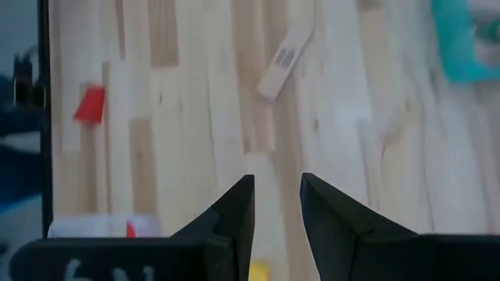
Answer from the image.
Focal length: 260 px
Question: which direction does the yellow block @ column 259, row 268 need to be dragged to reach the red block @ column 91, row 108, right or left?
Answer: left

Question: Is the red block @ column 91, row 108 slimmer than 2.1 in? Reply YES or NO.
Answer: YES

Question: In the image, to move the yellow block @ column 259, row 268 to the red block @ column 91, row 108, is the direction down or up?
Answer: up

